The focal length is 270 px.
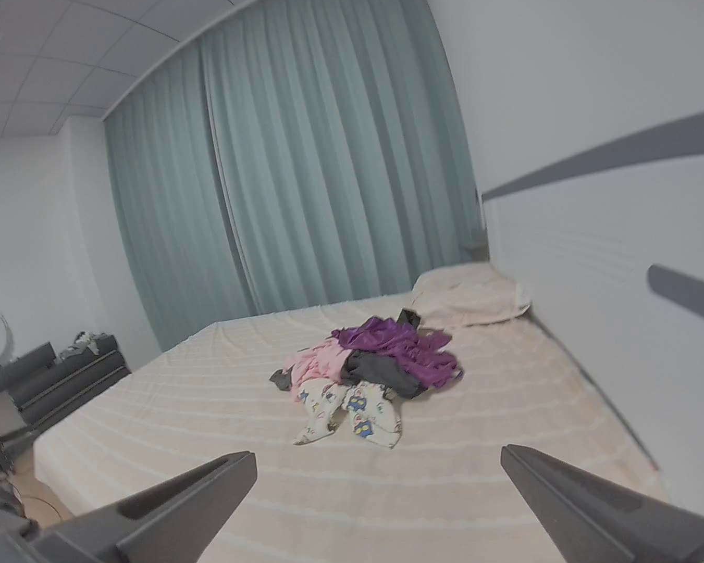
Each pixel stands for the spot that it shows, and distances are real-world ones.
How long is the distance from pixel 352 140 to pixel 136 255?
2.481 m

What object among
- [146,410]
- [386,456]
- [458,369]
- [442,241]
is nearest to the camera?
[386,456]

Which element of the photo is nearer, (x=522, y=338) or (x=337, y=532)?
(x=337, y=532)

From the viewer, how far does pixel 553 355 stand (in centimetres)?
53.4

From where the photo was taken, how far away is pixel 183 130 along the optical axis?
1.983 m

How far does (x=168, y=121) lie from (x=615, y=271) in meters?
3.029

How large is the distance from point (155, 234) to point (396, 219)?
7.423 feet

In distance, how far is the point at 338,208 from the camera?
5.914 ft

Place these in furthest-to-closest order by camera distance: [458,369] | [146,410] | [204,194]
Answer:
[204,194] > [146,410] > [458,369]

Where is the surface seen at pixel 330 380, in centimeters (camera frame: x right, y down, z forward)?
(-5.7, 24.6, 64.0)

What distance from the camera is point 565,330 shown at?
520 millimetres

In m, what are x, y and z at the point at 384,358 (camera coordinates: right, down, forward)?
(0.073, 0.175, 0.594)

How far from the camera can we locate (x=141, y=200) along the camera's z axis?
2.277m

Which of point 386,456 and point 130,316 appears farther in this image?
point 130,316

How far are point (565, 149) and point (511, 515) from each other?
2.198ft

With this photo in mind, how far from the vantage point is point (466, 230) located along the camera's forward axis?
5.552 feet

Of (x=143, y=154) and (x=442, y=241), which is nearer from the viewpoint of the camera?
(x=442, y=241)

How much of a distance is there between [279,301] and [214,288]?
2.105 feet

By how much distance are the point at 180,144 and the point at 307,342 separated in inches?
85.11

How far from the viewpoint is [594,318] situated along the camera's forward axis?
0.393m

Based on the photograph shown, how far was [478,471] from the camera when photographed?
12.88 inches

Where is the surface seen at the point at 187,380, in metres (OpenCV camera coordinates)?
(-0.680, 0.386, 0.962)

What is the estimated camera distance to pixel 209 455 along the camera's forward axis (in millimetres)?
502
